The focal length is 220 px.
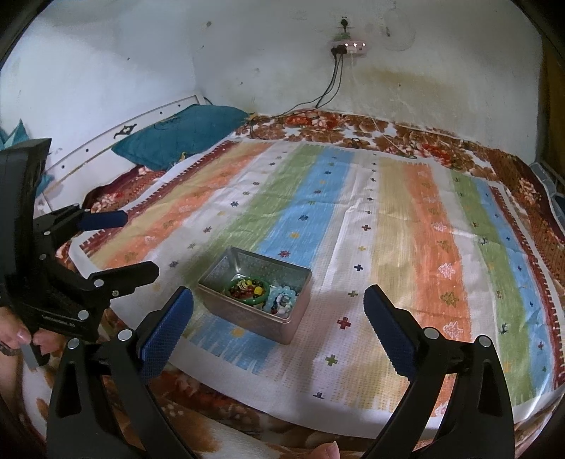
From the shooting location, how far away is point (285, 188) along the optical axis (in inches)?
23.56

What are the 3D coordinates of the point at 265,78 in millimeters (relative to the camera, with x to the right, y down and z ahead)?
(-95, -854, 997)

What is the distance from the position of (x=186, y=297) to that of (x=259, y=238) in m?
0.351

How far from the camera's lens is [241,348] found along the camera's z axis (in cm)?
26.7

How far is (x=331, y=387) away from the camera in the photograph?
211 mm

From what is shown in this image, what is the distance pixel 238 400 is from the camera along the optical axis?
0.661ft

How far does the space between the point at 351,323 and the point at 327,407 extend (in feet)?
0.417

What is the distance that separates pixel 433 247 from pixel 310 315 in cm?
30.3

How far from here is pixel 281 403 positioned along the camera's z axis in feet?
0.650

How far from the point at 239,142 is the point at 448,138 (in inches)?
40.38

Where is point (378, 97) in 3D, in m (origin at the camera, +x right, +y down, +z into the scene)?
(0.471, -0.649, 0.840)

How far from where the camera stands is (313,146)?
0.825 meters

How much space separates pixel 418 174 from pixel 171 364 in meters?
0.830

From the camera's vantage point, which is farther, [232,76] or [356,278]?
[232,76]

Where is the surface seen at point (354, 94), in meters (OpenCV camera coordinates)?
(0.358, -0.680, 0.882)

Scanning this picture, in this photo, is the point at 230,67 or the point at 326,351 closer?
the point at 326,351

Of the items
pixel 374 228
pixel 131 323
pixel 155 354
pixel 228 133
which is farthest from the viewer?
pixel 228 133

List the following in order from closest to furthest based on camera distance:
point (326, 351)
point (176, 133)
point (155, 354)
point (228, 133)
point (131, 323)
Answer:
point (155, 354)
point (326, 351)
point (131, 323)
point (176, 133)
point (228, 133)

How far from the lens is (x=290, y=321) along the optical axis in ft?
0.801

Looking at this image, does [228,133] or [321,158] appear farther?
[228,133]

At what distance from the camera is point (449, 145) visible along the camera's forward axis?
0.722 metres

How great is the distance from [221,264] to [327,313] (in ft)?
0.588

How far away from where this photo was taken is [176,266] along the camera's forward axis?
392 millimetres
